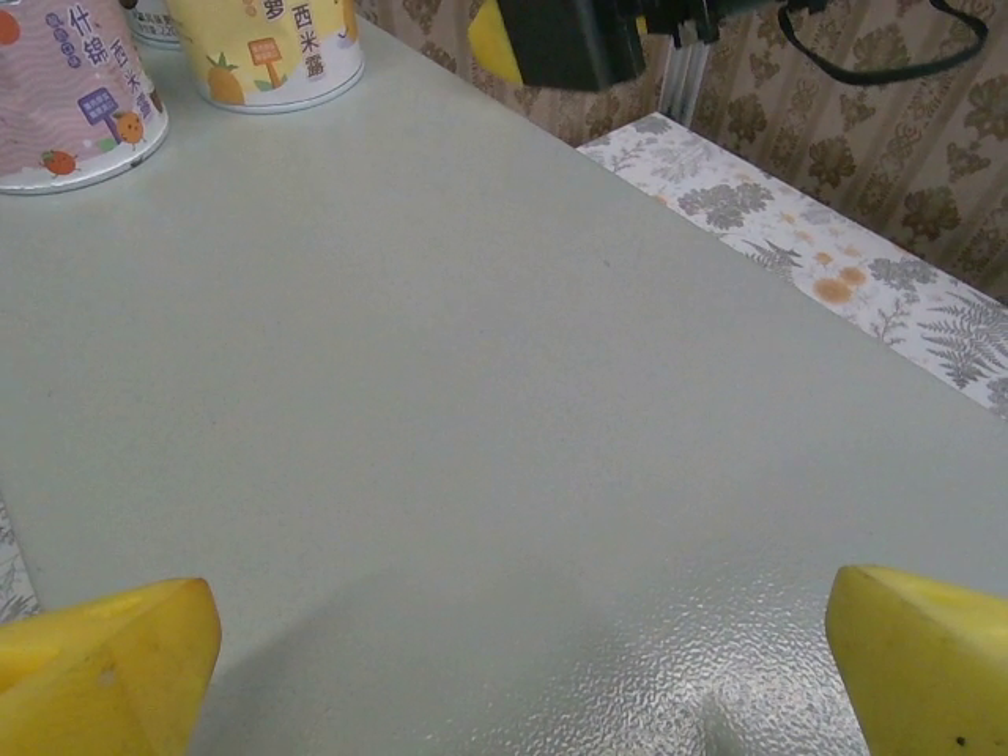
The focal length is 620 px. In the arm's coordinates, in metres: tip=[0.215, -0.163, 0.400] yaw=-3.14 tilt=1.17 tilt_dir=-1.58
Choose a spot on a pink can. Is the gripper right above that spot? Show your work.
Pink can: at (71, 95)
Spot straight below the gripper: (519, 672)
Gap right in the image ≈ -0.149 m
Gap up in the image ≈ 0.171 m
Image right, in the arm's axes = (cos(yaw), sin(yaw)) = (cos(-3.14), sin(-3.14)) = (-1.000, -0.002)
Image up, in the arm's axes = (-sin(yaw), cos(yaw)) = (0.002, -1.000)
Move = gap right × image right + gap up × image up = -0.149 × (-1.000, -0.002) + 0.171 × (0.002, -1.000) = (0.149, -0.171) m
New position = tip + move = (0.215, -0.163) + (0.149, -0.171) = (0.364, -0.334) m
Length of the move = √(0.149² + (-0.171)²) = 0.227 m
Lined up (within 0.02 m)? 0.227 ≥ 0.02, so no
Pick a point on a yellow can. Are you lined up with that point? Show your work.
Yellow can: at (268, 55)
Spot straight below the gripper: (519, 672)
Gap right in the image ≈ -0.095 m
Gap up in the image ≈ 0.215 m
Image right, in the arm's axes = (cos(yaw), sin(yaw)) = (cos(-3.14), sin(-3.14)) = (-1.000, -0.002)
Image up, in the arm's axes = (-sin(yaw), cos(yaw)) = (0.002, -1.000)
Move = gap right × image right + gap up × image up = -0.095 × (-1.000, -0.002) + 0.215 × (0.002, -1.000) = (0.095, -0.215) m
New position = tip + move = (0.215, -0.163) + (0.095, -0.215) = (0.310, -0.378) m
Length of the move = √(0.095² + (-0.215)²) = 0.235 m
Lined up (within 0.02 m)? 0.235 ≥ 0.02, so no
